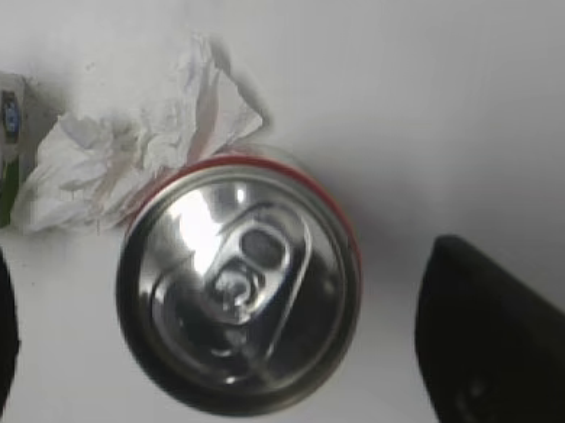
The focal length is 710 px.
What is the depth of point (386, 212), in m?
0.29
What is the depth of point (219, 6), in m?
0.29
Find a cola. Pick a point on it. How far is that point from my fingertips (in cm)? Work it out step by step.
Where the fingertips would meet: at (219, 301), depth ≈ 12.1 cm
Cola: at (241, 284), depth ≈ 15.4 cm
Ahead = object depth - fingertip depth = 15.4 - 12.1 = 3.3 cm
Right of the fingertips ≈ 0.4 cm
Down from the fingertips ≈ 0.3 cm
Total distance = sqrt(ahead^2 + right^2 + down^2) = sqrt(3.3^2 + 0.4^2 + 0.3^2) = 3.3 cm
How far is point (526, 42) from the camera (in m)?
0.29
